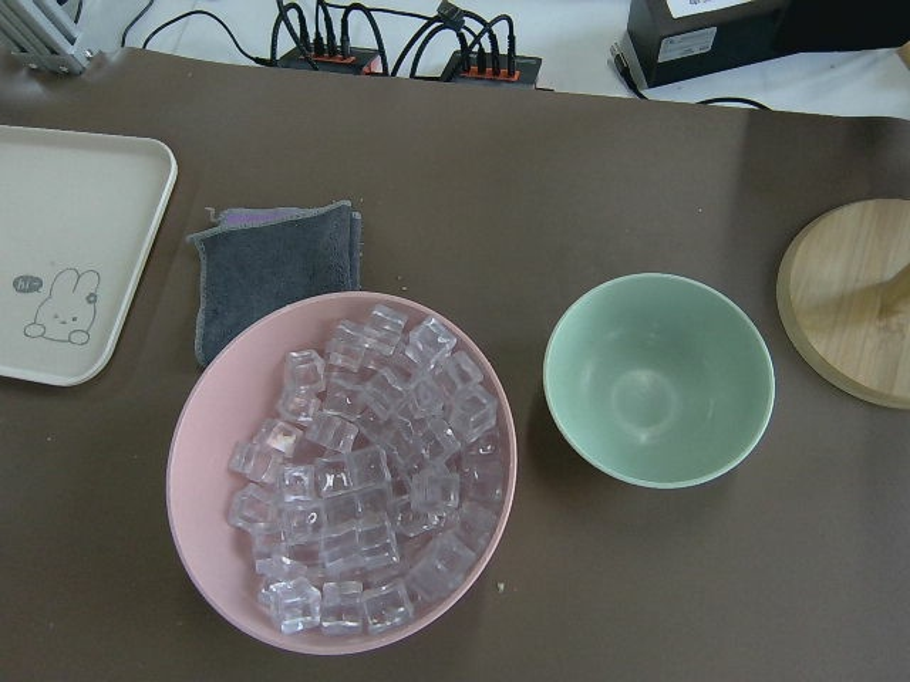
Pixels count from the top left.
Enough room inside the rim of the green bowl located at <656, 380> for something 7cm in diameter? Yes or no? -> yes
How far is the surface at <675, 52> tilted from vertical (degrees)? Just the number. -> 2
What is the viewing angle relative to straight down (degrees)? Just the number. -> 20
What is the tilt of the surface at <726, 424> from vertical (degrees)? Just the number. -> 34
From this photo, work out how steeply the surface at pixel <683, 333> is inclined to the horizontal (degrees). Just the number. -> 49
